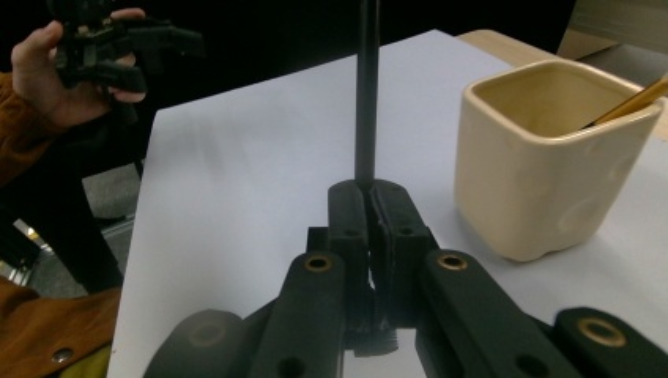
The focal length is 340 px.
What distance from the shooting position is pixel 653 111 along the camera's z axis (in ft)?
0.57

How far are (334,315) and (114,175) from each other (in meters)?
2.00

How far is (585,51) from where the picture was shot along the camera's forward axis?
60.76 inches

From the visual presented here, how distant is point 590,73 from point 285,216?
25.3 cm

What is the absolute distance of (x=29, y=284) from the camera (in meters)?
1.26

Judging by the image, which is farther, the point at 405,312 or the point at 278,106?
the point at 278,106

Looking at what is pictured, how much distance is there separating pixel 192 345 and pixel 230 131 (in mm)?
432

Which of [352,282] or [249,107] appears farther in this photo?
[249,107]

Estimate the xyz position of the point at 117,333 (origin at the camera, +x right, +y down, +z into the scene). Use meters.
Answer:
(-0.165, 0.110, 0.260)

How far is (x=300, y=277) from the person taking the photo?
0.07 m

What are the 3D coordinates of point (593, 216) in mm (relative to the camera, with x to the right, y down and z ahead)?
(167, 17, 218)

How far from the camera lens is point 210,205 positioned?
35.2cm

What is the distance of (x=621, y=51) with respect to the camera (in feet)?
5.03

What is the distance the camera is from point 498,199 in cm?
21.6

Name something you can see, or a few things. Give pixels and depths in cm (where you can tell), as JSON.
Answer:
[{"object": "black pen", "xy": [364, 87]}, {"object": "cream square cup", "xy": [547, 155], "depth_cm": 17.5}]

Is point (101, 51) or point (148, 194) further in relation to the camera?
point (148, 194)

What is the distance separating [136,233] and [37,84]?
0.602 feet

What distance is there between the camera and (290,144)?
0.41 metres
